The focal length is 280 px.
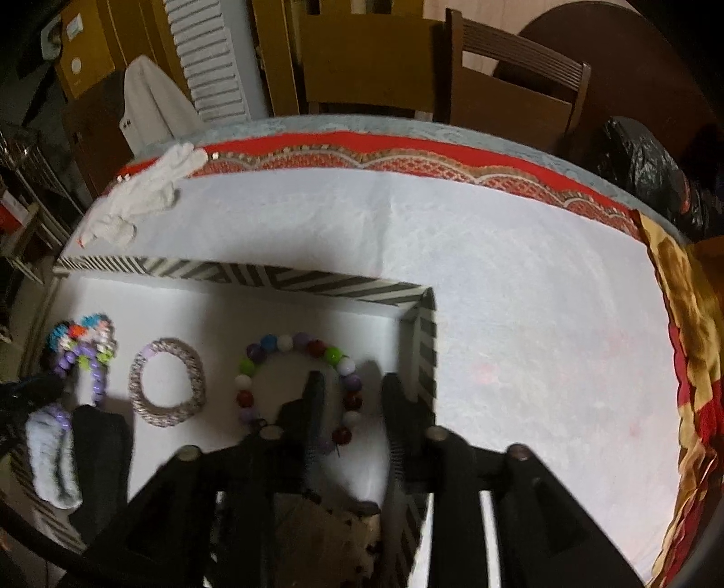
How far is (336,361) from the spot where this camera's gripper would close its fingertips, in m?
0.02

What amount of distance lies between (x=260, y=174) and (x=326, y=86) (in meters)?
0.55

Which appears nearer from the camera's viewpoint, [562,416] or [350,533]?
[350,533]

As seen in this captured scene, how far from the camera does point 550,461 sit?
11.5cm

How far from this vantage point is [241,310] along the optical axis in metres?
0.16

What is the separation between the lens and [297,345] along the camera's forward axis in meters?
0.15

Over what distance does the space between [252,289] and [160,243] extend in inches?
5.02

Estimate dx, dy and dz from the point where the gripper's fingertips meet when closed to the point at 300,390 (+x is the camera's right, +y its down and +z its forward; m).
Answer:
(-0.027, 0.006, 0.010)

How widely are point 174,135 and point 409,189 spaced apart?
2.426 feet

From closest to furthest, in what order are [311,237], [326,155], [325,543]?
[325,543] < [311,237] < [326,155]

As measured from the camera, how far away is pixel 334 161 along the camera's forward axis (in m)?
0.23

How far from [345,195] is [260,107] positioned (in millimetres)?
867

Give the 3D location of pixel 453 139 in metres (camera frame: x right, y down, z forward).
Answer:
(0.116, -0.190, 0.253)

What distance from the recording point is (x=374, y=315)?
15.5 centimetres

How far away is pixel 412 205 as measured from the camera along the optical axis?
20.2cm

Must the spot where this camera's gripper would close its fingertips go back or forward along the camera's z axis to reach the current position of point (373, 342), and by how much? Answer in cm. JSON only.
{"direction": "forward", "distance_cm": 2.1}

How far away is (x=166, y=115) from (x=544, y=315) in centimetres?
88.6

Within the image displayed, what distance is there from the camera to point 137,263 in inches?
5.72

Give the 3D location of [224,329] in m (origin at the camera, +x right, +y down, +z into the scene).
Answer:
(-0.076, 0.012, 0.156)

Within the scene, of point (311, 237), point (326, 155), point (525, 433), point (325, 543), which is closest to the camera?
point (325, 543)

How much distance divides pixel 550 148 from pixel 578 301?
63.6 cm

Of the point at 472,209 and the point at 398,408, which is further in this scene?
the point at 472,209

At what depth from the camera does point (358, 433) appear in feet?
0.42

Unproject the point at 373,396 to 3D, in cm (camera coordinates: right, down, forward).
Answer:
(1.2, 4.5, 13.7)

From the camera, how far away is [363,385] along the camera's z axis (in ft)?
0.46

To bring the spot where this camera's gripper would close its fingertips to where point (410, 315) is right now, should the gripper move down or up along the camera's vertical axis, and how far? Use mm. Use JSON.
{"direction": "up", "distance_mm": 33}

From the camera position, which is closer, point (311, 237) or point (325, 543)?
point (325, 543)
